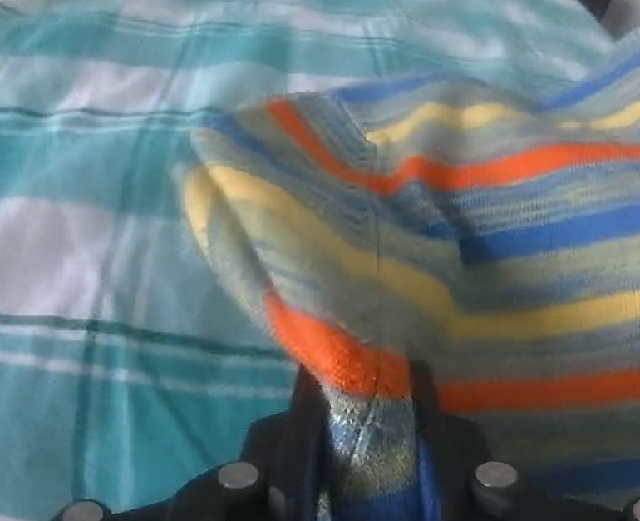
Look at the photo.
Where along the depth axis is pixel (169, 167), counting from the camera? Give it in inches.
Roughly 12.1 inches.
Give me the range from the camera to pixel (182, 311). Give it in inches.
Maybe 9.9 inches.
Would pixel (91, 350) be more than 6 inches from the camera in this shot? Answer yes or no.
Yes.
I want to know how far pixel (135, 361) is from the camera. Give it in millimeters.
That's 228 millimeters.
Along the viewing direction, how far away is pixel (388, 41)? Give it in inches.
It's roughly 19.2 inches from the lens.
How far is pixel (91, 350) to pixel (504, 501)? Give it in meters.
roughly 0.207 meters
